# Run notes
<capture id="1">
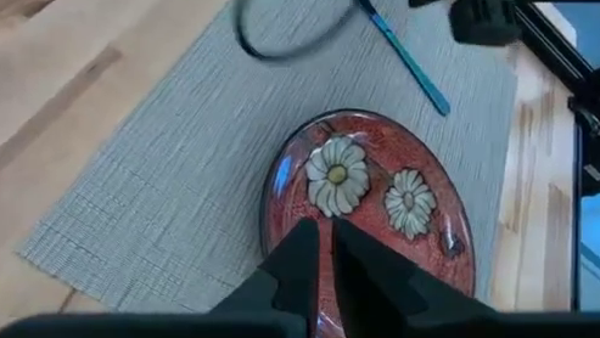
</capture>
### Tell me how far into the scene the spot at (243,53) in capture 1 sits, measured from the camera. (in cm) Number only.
33.5

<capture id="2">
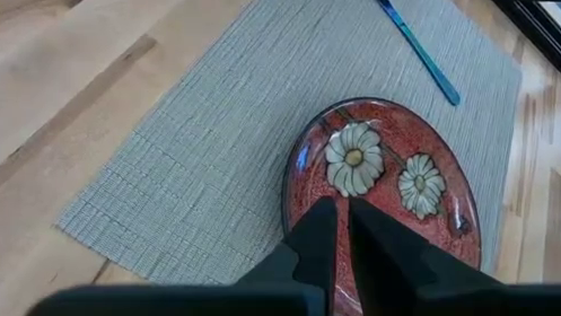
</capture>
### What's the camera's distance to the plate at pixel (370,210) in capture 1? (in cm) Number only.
34.6

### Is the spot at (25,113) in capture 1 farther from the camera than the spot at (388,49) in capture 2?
no

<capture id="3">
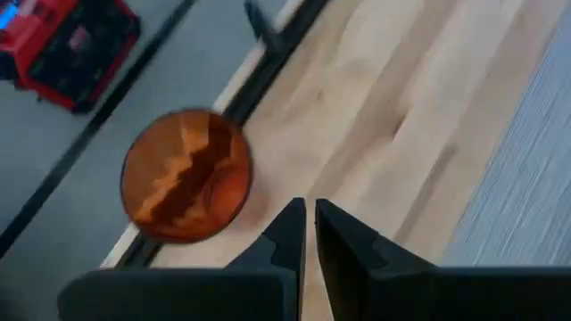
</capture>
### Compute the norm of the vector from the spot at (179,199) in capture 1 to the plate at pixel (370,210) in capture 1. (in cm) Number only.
16.4

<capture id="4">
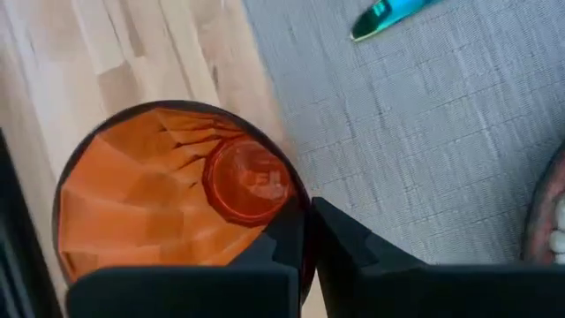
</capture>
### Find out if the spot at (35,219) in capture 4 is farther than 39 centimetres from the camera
no

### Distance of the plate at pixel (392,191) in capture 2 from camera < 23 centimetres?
no

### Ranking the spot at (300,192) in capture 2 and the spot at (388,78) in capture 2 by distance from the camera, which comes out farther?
spot at (388,78) in capture 2

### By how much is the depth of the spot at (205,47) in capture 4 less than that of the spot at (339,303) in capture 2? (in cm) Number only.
7.0

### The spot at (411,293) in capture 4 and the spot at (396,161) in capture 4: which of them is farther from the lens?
spot at (396,161) in capture 4

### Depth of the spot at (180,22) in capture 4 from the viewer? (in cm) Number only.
21.4

